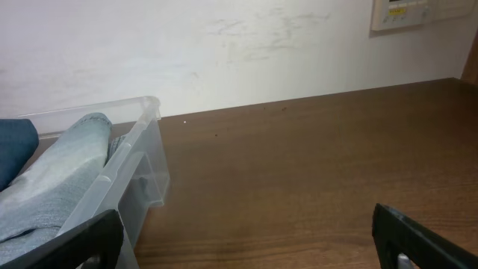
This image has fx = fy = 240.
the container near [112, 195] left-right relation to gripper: Left.
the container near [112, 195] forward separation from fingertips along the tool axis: 0.083m.
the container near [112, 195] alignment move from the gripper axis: Left by 0.100m, then down by 0.054m.
